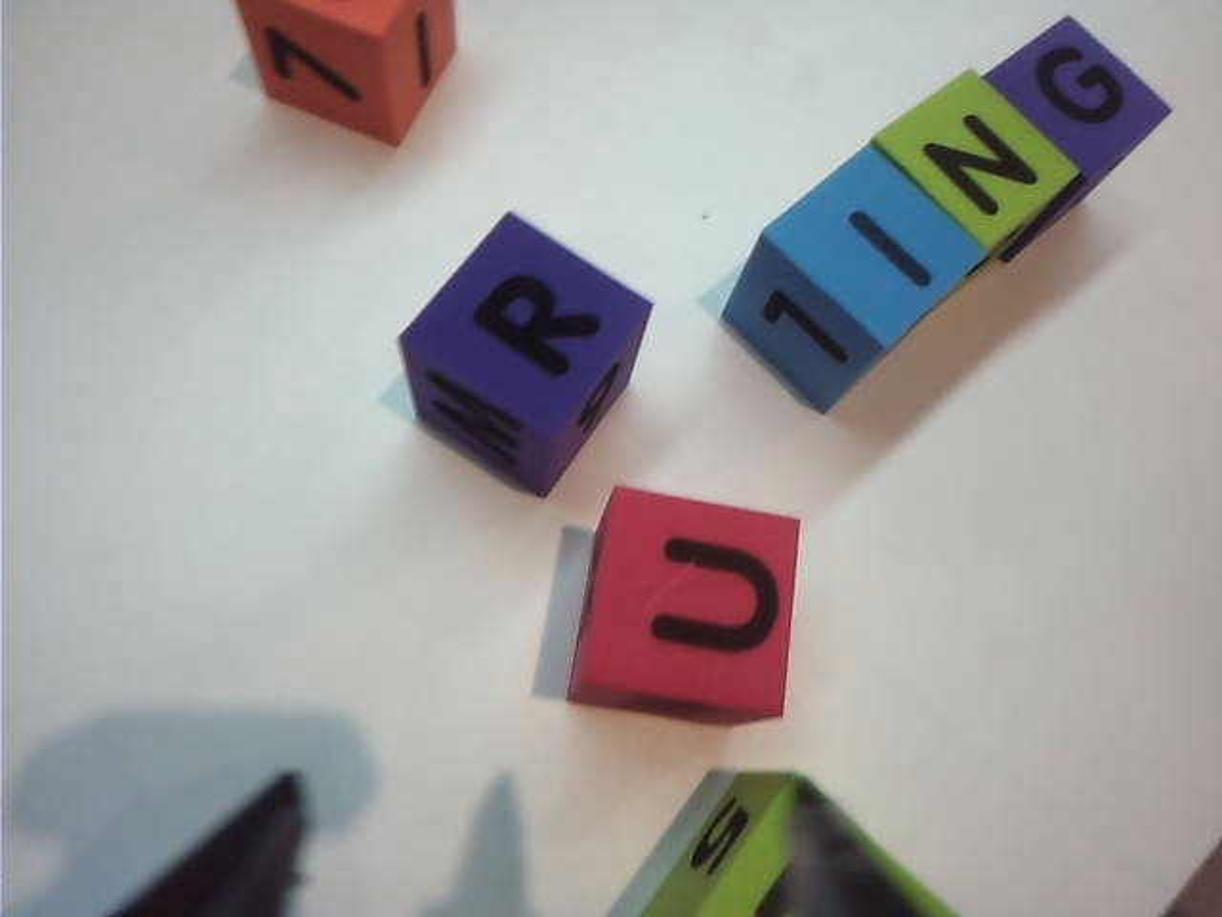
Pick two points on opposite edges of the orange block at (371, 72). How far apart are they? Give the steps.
Real size ≈ 6.2 cm
Opposite edges: (258, 72), (443, 72)
Size in the image = 443 - 258 = 185 px
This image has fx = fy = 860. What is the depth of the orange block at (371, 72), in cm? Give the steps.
Distance from the camera = focal length × real size / size in the image = 860 × 6.2 / 185 = 28.8 cm
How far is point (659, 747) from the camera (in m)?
0.252
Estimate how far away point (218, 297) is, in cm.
28.1
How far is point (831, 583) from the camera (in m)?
0.276
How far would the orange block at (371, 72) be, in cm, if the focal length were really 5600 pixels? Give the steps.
Distance from the camera = focal length × real size / size in the image = 5600 × 6.2 / 185 = 187.7 cm
